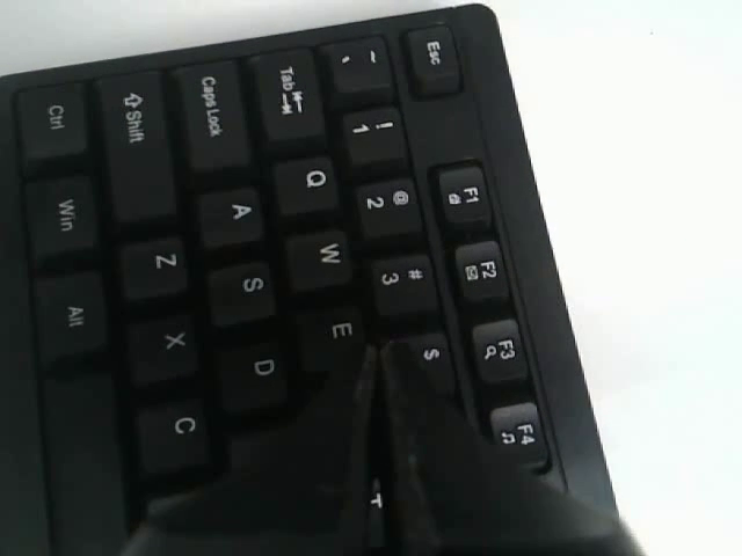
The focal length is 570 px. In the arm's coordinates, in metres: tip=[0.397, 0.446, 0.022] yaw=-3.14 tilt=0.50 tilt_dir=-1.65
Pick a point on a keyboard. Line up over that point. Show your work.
Keyboard: at (233, 214)
Going straight down, the gripper lands at: (374, 409)
Gap right in the picture ~ -0.034 m
Gap up in the picture ~ 0.044 m
Picture right, in the arm's axes = (cos(yaw), sin(yaw)) = (cos(-3.14), sin(-3.14)) = (-1.000, -0.002)
Picture up, in the arm's axes = (-sin(yaw), cos(yaw)) = (0.002, -1.000)
Move = gap right * picture right + gap up * picture up = -0.034 * (-1.000, -0.002) + 0.044 * (0.002, -1.000) = (0.034, -0.044) m
Goal = tip + move = (0.397, 0.446) + (0.034, -0.044) = (0.431, 0.402) m
Distance to move = sqrt(0.034**2 + (-0.044)**2) = 0.056 m
Already lined up (within 0.02 m)? 0.056 >= 0.02, so no
